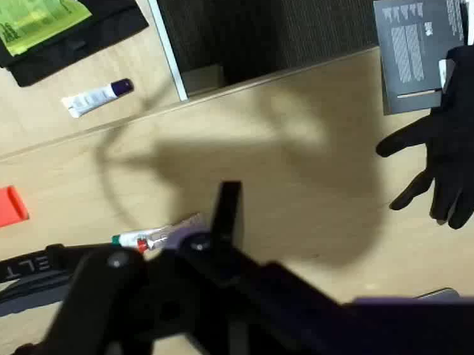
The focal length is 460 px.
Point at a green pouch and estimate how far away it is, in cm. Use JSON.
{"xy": [31, 12], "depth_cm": 49.8}
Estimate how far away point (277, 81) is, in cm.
51.5
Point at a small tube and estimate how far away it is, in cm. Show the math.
Location: (82, 102)
Edge pixels: (67, 108), (133, 88)
Size in pixels = sqrt((133 - 67)^2 + (108 - 88)^2) = 69 px
Actual size: about 8.3 cm
Distance = focal length * actual size / size in pixels = 460 * 8.3 / 69 = 55.3 cm
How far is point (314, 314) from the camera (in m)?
0.084
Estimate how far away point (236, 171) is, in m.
0.547
